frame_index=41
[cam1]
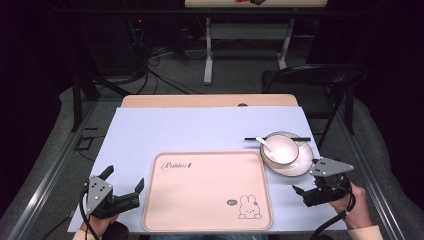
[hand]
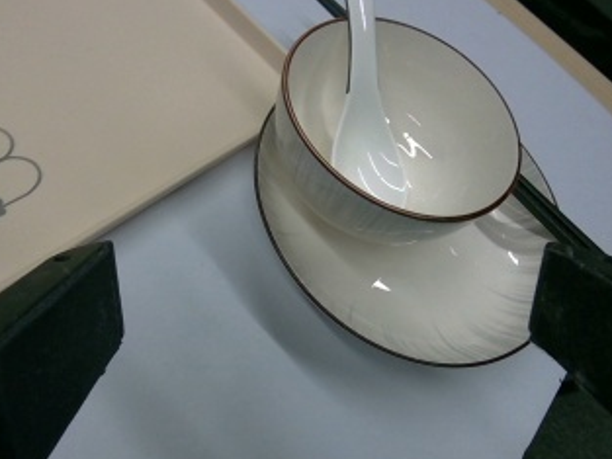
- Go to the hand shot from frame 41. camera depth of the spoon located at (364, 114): 22 centimetres
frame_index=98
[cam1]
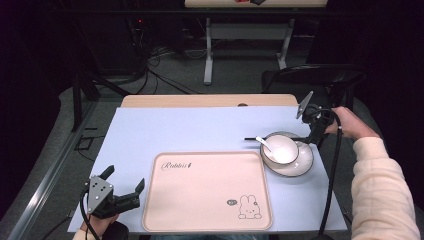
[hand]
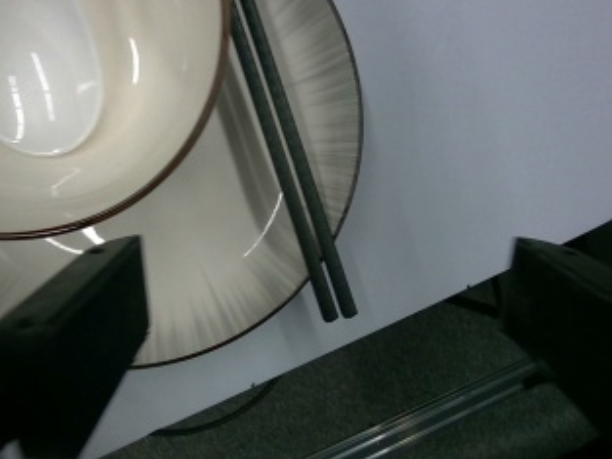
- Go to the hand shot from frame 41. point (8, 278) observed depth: 18 centimetres
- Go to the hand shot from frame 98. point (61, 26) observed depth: 13 centimetres
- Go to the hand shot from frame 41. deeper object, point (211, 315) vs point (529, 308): point (529, 308)
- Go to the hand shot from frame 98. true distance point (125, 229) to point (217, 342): 6 centimetres
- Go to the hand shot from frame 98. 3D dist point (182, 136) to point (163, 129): 4 centimetres
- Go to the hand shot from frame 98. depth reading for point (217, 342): 17 centimetres
